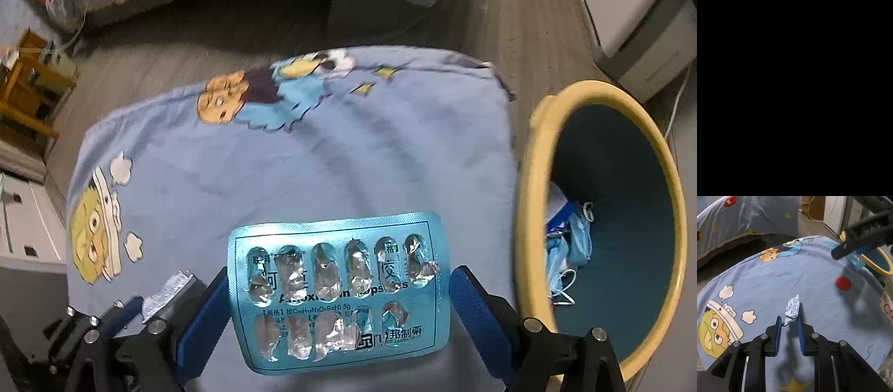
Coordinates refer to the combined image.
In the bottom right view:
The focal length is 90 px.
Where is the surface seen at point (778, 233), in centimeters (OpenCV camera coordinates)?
(-8.1, -31.7, 40.8)

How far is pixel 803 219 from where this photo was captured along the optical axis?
1011 mm

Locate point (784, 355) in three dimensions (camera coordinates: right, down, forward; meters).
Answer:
(-0.016, 0.098, 0.123)

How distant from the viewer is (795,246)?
235mm

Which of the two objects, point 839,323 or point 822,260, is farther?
point 822,260

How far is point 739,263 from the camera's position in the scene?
0.210 m

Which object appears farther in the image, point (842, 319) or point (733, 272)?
point (733, 272)

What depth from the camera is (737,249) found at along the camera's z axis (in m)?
0.629

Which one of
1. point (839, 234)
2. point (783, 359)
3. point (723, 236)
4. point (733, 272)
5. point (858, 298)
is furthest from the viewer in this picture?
point (839, 234)

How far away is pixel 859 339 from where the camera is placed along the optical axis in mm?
128

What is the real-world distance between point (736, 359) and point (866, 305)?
0.758 ft

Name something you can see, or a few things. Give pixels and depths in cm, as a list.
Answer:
- blue bedsheet [763, 280]: 19.1 cm

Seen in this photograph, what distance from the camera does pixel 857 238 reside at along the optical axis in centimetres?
6.9

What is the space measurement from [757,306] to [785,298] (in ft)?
0.183

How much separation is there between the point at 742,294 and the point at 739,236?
16.31 inches

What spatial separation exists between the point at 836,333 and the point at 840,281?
0.111 m

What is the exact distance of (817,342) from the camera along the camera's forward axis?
0.225 ft

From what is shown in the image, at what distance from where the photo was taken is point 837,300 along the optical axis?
0.168 m
